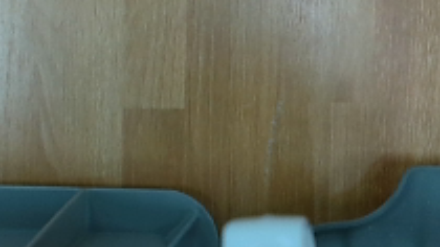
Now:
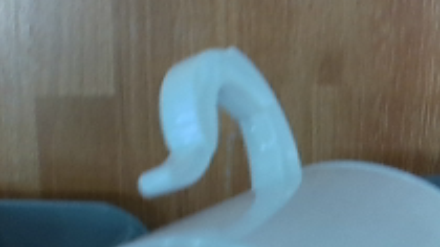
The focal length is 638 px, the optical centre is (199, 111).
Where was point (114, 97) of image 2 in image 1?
[183, 110]
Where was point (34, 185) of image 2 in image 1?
[117, 179]
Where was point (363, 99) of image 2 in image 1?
[368, 112]
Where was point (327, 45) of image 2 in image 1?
[343, 72]
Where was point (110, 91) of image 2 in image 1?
[181, 105]
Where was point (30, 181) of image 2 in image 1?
[114, 176]
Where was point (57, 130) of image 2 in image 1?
[139, 134]
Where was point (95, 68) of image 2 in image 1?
[171, 86]
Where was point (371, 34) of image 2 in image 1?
[374, 65]
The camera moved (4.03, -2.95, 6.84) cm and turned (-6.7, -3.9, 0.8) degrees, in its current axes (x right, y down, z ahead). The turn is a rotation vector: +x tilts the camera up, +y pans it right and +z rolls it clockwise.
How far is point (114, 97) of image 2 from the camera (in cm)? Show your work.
Same point in image 1: (183, 110)
Lens distortion: small
Corrected for the turn = (183, 110) rotated by (6.7, 3.9, -0.8) degrees = (226, 35)
Parallax in x = 226 − 114 = 112 px
Pixels from centre = 226 − 199 = 27 px
Depth = (focal length × move right − pixels from centre × move ahead) ÷ parallax = (638 × 4.03 − 27 × 6.84) ÷ 112 = (2571.14 − 184.68) ÷ 112 = 2386.46 ÷ 112 = 21.3 cm
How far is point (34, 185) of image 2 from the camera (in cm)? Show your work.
Same point in image 1: (117, 179)
Lens distortion: small
Corrected for the turn = (117, 179) rotated by (6.7, 3.9, -0.8) degrees = (162, 105)
Parallax in x = 162 − 34 = 128 px
Pixels from centre = 162 − 199 = -37 px
Depth = (focal length × move right − pixels from centre × move ahead) ÷ parallax = (638 × 4.03 − (-37) × 6.84) ÷ 128 = (2571.14 − (-253.08)) ÷ 128 = 2824.22 ÷ 128 = 22.1 cm
